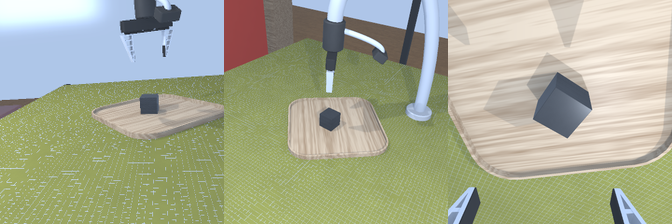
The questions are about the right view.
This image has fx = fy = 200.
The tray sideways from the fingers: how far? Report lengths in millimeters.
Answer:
Roughly 26mm right.
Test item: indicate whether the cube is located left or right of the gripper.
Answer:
Looks like right.
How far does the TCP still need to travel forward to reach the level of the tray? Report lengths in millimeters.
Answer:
Around 147mm to go.
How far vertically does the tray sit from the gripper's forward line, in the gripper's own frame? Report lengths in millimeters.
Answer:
Shift 77mm up to line up.
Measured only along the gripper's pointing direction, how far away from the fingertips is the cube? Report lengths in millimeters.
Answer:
About 101mm.
